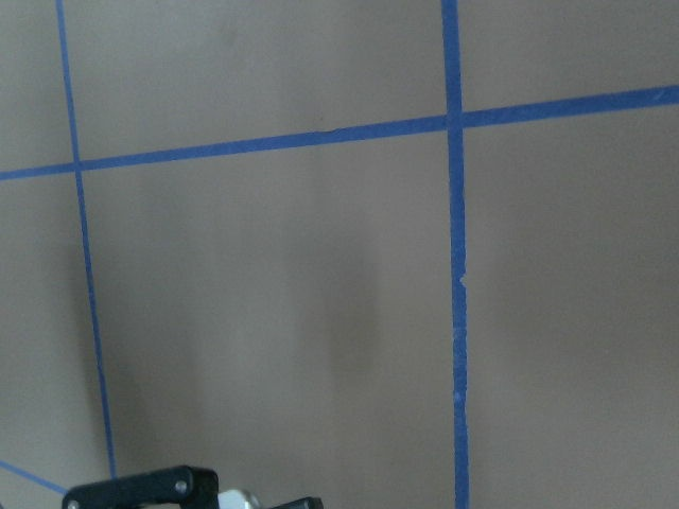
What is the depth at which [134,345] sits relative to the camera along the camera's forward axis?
1.646ft

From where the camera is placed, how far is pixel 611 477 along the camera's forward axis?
29.4 centimetres

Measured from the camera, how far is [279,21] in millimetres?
366

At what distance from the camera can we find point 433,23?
310mm

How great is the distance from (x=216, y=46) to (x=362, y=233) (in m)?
0.199

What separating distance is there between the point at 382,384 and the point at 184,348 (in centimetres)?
20.6

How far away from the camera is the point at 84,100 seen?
49.1 cm

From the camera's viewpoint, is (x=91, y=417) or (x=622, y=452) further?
(x=91, y=417)

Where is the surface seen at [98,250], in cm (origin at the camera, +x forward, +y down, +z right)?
(51.0, -0.2, -25.2)

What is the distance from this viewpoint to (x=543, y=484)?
0.314 meters

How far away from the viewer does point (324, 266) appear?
0.375 metres

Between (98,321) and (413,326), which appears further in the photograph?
(98,321)

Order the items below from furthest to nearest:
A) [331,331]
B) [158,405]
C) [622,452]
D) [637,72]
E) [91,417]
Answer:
[91,417]
[158,405]
[331,331]
[622,452]
[637,72]

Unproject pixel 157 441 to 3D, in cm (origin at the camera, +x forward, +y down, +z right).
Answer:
(50.2, 19.4, -18.7)

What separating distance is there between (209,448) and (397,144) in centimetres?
33.4

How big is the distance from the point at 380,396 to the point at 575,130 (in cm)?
22.2

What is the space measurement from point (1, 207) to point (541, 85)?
2.006 feet

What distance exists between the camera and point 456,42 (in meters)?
0.305

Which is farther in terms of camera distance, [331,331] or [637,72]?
[331,331]

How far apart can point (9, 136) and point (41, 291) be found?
0.184 m

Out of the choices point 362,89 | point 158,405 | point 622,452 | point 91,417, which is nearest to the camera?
point 622,452

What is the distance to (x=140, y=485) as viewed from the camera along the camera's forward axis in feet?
0.704

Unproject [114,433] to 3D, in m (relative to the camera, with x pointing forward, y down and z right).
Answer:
(0.538, 0.199, -0.249)
